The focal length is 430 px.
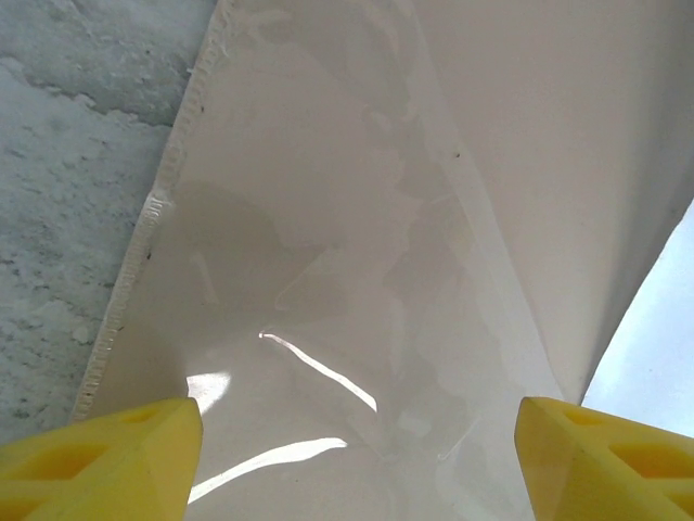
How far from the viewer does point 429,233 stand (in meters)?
0.125

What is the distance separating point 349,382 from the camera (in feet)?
0.409

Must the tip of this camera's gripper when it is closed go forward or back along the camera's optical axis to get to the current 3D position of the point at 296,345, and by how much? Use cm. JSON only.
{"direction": "forward", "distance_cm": 2.0}

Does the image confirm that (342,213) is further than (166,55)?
Yes

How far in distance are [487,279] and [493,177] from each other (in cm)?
3.4

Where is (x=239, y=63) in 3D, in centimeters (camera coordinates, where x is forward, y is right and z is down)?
(8.9, -2.4, -4.2)

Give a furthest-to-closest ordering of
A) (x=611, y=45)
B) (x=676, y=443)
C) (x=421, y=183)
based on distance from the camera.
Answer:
(x=611, y=45) → (x=421, y=183) → (x=676, y=443)

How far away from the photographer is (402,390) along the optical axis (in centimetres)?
13.6

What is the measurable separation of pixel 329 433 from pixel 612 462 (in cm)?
8.1

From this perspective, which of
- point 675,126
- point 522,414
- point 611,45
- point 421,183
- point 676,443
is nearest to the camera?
point 676,443

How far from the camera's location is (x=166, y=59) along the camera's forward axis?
0.083m

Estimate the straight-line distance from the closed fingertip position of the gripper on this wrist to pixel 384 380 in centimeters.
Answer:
3.9

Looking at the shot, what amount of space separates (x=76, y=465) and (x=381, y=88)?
0.100m

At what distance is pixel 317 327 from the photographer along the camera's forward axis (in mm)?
114

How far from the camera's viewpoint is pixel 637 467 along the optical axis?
69 mm

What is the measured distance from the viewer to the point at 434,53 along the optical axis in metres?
0.111

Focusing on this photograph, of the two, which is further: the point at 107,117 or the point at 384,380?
the point at 384,380

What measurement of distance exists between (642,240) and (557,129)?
0.260ft

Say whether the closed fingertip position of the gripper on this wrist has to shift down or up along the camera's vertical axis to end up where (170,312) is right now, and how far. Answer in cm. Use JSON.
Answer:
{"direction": "up", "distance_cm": 2.4}

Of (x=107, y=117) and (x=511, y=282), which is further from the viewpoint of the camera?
(x=511, y=282)

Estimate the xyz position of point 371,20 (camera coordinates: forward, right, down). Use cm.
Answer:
(10.0, 0.5, -5.7)

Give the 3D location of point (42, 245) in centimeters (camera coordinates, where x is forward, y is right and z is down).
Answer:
(8.1, -6.0, -0.3)

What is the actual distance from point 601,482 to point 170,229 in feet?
0.295

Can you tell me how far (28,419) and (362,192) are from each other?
0.293 ft

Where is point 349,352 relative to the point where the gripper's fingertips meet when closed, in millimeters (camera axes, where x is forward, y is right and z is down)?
(29, -2, -9)

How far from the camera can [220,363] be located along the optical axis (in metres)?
0.104

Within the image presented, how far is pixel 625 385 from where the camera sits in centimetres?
20.8
